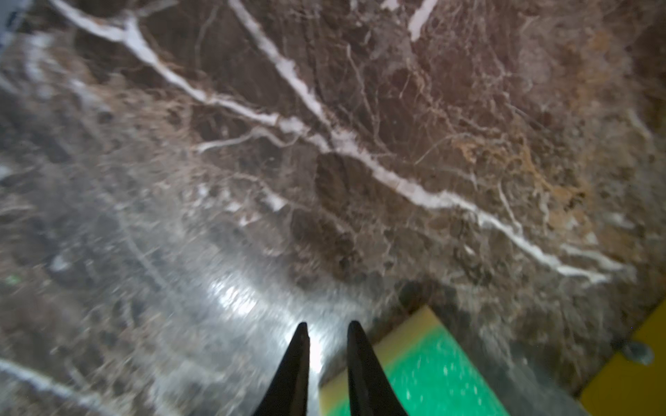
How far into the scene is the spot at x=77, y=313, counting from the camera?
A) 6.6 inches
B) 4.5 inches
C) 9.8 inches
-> B
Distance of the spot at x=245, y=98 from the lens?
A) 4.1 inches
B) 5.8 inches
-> A
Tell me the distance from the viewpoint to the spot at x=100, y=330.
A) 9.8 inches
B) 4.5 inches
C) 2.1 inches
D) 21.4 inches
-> B
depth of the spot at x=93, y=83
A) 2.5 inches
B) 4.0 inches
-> B
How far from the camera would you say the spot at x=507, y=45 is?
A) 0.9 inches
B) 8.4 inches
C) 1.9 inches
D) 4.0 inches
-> D
